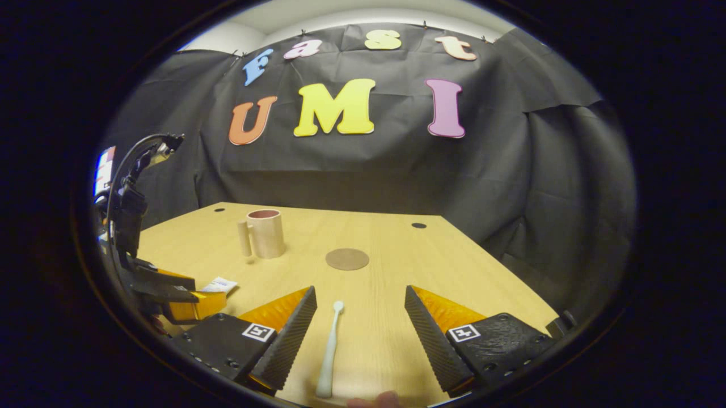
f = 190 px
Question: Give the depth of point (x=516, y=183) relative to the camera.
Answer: Roughly 0.569 metres.

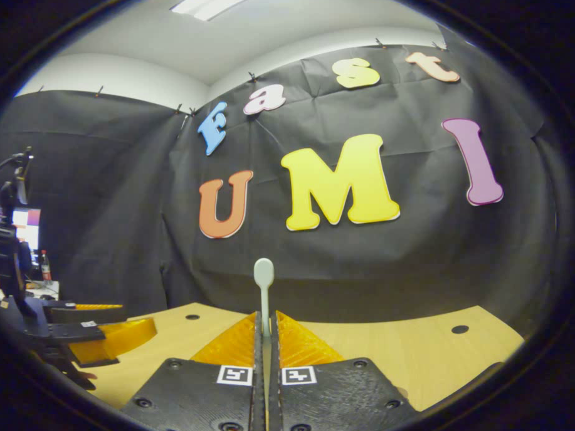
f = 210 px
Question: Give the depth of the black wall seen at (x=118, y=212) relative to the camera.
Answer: Roughly 0.852 metres.

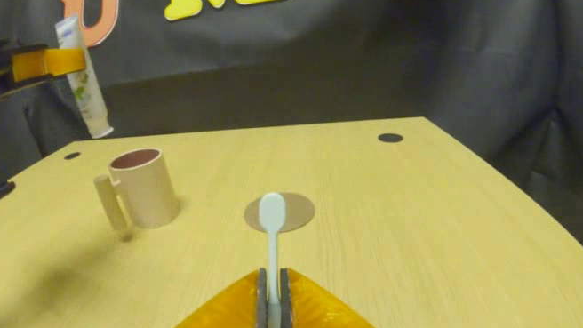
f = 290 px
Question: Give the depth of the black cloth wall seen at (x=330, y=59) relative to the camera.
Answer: Roughly 0.628 metres.

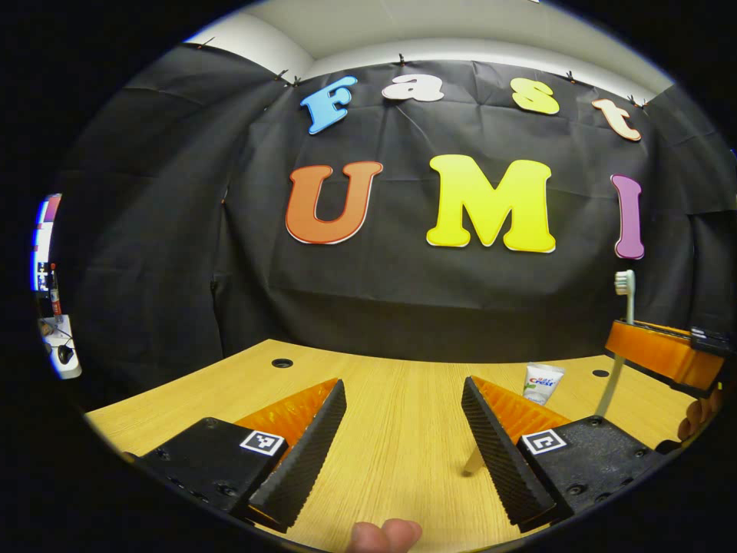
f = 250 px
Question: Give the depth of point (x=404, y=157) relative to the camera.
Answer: Roughly 0.622 metres.

